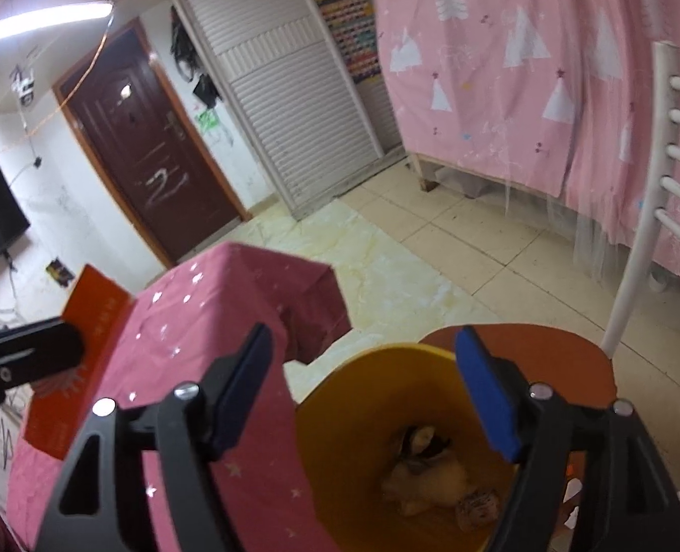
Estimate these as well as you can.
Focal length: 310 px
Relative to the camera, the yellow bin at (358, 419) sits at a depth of 0.32 m.
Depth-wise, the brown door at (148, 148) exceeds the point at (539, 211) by 1.01 m.
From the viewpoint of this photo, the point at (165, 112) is 1.90 m away.
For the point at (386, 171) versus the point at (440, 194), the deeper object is the point at (386, 171).
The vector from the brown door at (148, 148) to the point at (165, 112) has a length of 0.32 m.
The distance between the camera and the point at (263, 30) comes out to 1.38 m.
